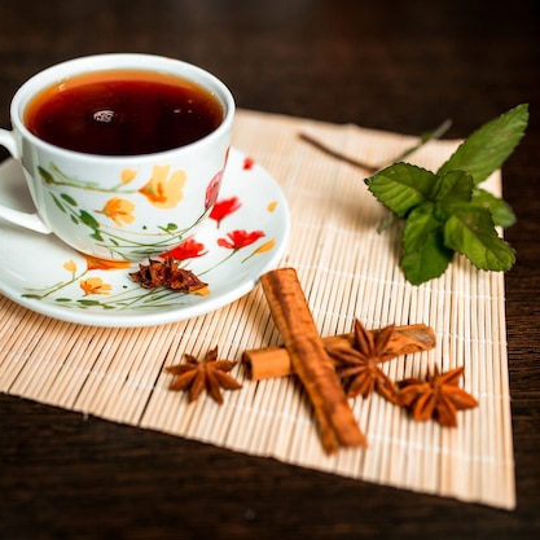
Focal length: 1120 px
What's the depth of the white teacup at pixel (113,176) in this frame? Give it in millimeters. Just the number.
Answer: 463
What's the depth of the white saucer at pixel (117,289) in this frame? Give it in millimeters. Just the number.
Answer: 495
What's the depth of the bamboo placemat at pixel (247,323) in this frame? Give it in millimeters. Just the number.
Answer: 491
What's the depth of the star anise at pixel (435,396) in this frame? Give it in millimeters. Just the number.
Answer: 449
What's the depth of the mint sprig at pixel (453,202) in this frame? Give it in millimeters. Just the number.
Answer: 513
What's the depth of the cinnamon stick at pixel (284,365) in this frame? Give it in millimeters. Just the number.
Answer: 456
